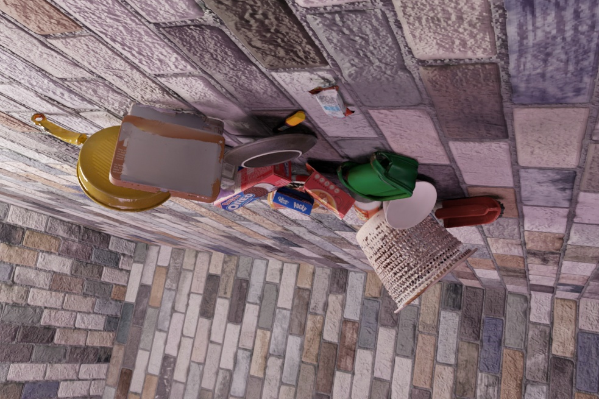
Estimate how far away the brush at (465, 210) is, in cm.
121.0
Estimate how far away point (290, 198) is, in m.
1.36
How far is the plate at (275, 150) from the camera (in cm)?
101.5
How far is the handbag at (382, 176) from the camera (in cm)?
106.5
